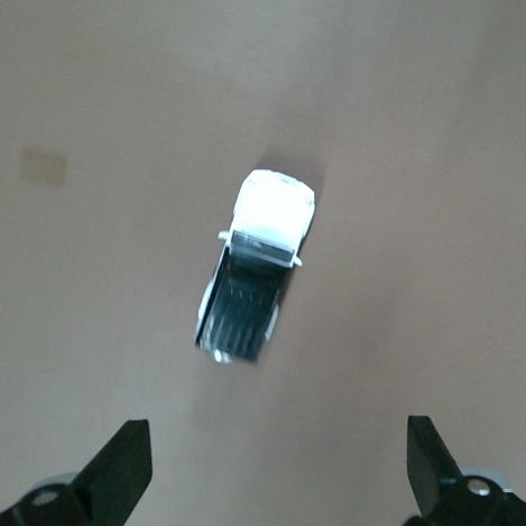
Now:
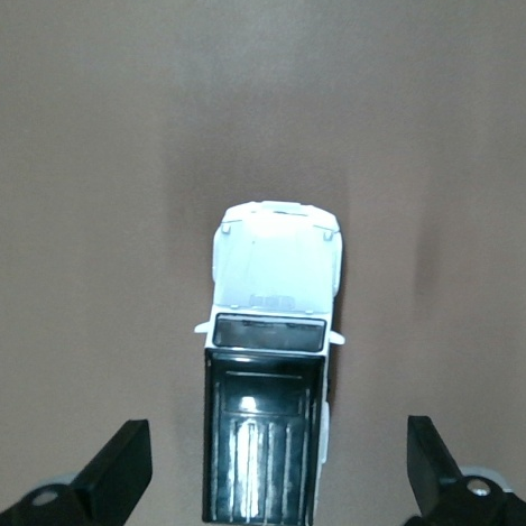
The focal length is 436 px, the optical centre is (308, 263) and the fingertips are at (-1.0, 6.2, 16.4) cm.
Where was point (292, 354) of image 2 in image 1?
[272, 260]
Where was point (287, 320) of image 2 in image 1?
[273, 244]
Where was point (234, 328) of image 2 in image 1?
[243, 240]
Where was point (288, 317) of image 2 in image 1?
[274, 243]
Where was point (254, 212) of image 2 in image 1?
[269, 176]
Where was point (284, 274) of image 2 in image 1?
[279, 217]
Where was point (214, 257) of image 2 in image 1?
[239, 196]
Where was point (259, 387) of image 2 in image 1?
[252, 273]
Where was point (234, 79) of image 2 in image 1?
[277, 94]
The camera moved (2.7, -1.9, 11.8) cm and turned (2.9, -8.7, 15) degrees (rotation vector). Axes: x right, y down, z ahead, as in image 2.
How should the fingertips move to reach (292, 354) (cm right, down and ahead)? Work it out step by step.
Same point in image 1: (272, 260)
Lens distortion: small
Corrected for the turn = (272, 260) rotated by (-2.9, 8.7, -15) degrees = (341, 283)
Shift in y = 283 - 354 = -71 px
Pixels from centre = 283 - 263 = 20 px
Depth = (focal length × move down - pixels from centre × move ahead) / shift = (436 × (-1.9) - 20 × 11.8) / (-71) = (-828.4 - 236) / (-71) = -1064.4 / (-71) = 15.0 cm
Right of the camera = (x - centre x) × depth / focal length = (292 - 308) × 15.0 / 436 = -0.6 cm
Down from the camera = (y - centre y) × depth / focal length = (354 - 263) × 15.0 / 436 = 3.1 cm
Offset = (right, down, depth) - fingertips = (-0.6, 3.1, 15.0) - (-1.0, 6.2, 16.4) = (0.4, -3.1, -1.4) cm
Is that point where the fingertips would close? no
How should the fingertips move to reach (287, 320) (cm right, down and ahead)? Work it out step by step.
Same point in image 1: (273, 244)
Lens distortion: small
Corrected for the turn = (273, 244) rotated by (-2.9, 8.7, -15) degrees = (338, 267)
Shift in y = 267 - 320 = -53 px
Pixels from centre = 267 - 263 = 4 px
Depth = (focal length × move down - pixels from centre × move ahead) / shift = (436 × (-1.9) - 4 × 11.8) / (-53) = (-828.4 - 47.2) / (-53) = -875.6 / (-53) = 16.5 cm
Right of the camera = (x - centre x) × depth / focal length = (287 - 308) × 16.5 / 436 = -0.8 cm
Down from the camera = (y - centre y) × depth / focal length = (320 - 263) × 16.5 / 436 = 2.2 cm
Offset = (right, down, depth) - fingertips = (-0.8, 2.2, 16.5) - (-1.0, 6.2, 16.4) = (0.2, -4.0, 0.1) cm
Is that point where the fingertips would close? no
